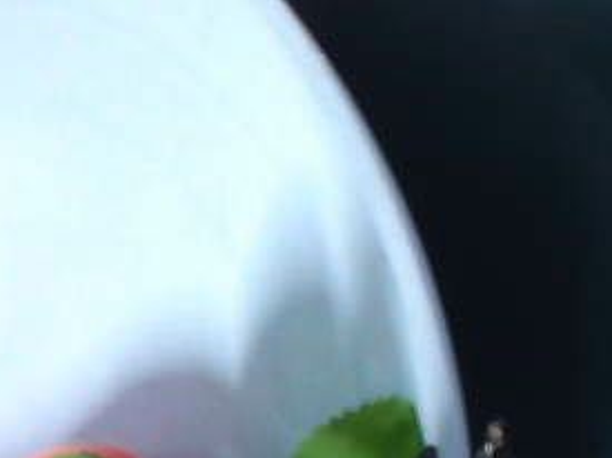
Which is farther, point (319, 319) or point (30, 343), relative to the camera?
point (30, 343)

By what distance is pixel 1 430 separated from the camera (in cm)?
20.0

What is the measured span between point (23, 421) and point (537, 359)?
9.8 cm

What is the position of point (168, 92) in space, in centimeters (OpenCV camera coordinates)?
(-2.2, -2.2, 16.8)

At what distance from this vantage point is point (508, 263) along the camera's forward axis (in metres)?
0.165

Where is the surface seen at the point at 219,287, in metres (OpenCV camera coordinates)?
(-0.014, 0.010, 0.172)

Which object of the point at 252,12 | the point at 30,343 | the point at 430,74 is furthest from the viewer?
the point at 30,343

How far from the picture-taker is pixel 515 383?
0.165 meters

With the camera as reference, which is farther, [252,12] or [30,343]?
[30,343]

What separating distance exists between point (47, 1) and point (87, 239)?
4.1 cm

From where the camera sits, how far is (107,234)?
0.606 ft

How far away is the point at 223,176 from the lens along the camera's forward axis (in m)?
0.166

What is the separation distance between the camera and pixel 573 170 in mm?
158

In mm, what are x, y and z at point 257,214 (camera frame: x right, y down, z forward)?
(-8, -2, 163)

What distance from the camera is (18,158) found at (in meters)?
0.192

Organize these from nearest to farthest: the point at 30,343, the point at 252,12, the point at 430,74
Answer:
the point at 252,12 < the point at 430,74 < the point at 30,343

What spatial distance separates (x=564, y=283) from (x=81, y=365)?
0.089 metres

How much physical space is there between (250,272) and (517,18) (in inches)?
2.37

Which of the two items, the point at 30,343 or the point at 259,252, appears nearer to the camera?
the point at 259,252

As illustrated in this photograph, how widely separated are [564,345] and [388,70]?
5.7 centimetres

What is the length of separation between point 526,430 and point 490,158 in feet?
0.151

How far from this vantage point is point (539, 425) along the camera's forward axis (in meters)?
0.162

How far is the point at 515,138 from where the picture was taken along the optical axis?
16.3 cm
